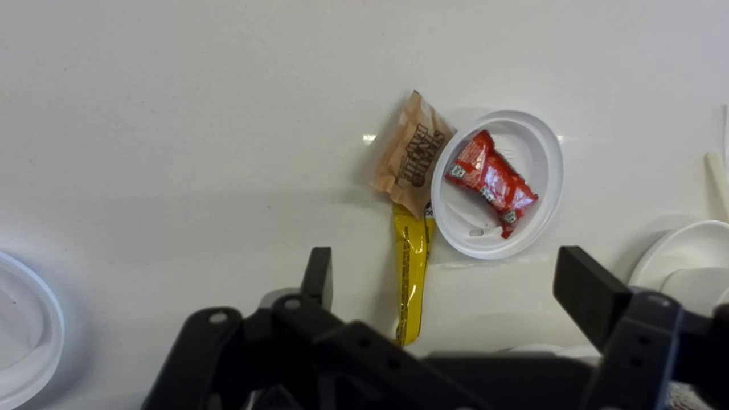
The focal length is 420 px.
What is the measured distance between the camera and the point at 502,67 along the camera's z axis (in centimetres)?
25.4

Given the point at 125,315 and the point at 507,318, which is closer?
the point at 125,315

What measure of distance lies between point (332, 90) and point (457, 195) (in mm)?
95

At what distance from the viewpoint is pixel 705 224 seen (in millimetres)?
313

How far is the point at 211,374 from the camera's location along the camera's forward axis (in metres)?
0.087

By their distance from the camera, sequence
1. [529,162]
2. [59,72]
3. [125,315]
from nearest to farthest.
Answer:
[59,72]
[125,315]
[529,162]

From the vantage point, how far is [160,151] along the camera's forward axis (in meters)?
0.217

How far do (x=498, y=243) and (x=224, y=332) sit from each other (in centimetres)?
20.1

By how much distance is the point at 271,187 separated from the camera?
0.235 m

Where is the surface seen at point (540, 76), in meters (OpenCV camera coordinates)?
(0.107, -0.082, 0.262)

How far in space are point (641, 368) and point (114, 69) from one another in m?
0.238

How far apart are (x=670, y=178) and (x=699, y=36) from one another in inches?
3.86

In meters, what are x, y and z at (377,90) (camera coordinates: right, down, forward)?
(0.005, -0.067, 0.238)

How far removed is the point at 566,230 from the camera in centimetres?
29.4

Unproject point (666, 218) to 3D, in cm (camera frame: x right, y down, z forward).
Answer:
(22.4, 0.9, 31.5)

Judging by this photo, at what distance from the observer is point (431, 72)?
0.244 m

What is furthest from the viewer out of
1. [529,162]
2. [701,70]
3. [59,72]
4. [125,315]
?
[701,70]

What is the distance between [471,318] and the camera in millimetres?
289

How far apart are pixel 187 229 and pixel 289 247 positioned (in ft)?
0.185

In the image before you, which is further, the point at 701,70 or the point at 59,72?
the point at 701,70

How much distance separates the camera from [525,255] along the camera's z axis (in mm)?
289

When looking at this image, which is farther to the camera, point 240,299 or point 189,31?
point 240,299

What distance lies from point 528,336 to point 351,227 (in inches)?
6.33
